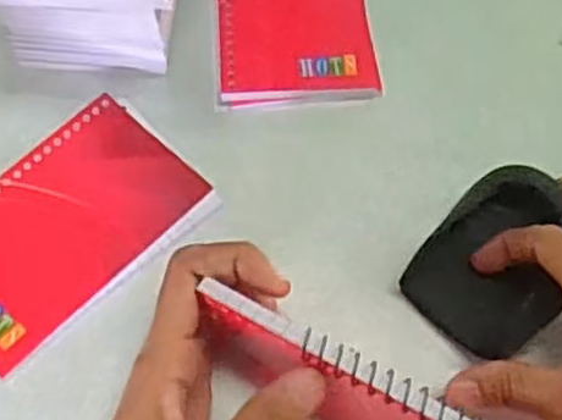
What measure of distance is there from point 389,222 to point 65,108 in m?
0.177

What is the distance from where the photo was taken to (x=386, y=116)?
436 mm

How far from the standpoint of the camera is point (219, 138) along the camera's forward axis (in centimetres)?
42.6

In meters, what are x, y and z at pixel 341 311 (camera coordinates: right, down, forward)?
(0.028, 0.047, 0.395)

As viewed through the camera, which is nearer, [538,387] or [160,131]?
[538,387]

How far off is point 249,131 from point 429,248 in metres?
0.108

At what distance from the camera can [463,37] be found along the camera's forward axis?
460mm

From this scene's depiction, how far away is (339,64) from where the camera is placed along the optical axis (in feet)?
1.438

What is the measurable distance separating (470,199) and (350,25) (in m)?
0.122

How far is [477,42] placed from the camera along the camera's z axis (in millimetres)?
460

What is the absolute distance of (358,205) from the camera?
0.418 m

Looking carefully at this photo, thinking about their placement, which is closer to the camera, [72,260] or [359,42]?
[72,260]

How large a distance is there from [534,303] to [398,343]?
63 mm

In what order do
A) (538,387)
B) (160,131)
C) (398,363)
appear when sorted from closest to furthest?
(538,387)
(398,363)
(160,131)

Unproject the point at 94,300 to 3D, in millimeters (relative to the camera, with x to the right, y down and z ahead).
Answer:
(-86, 42, 389)

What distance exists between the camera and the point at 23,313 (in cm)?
38.4

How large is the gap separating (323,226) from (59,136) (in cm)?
13.9

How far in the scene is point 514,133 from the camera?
438 millimetres

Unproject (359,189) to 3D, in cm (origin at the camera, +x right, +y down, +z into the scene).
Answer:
(3.9, -1.0, 42.2)

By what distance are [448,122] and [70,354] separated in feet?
0.724

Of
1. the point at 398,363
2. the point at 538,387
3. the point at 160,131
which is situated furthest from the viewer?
the point at 160,131

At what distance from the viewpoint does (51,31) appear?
0.419 meters

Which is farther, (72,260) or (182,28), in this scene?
(182,28)
